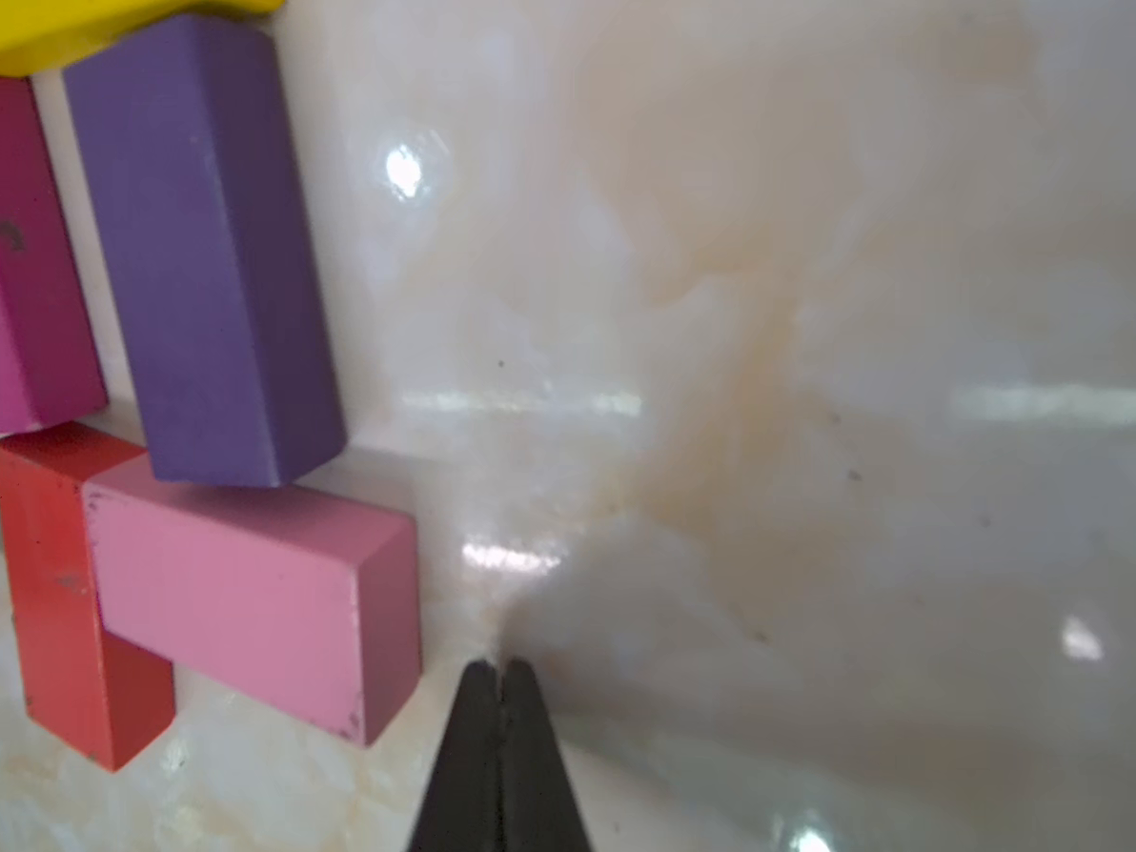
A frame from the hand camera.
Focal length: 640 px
Tell me the distance from the camera to the short red block at x=100, y=685. Use cm. A rough figure will do.
12
To grasp the purple block at x=176, y=97, what opening width is needed in cm? A rough figure will do.
3
Please tell me the depth of the pink block at x=265, y=586 as seen from the camera. Use cm. A rough figure will do.
10
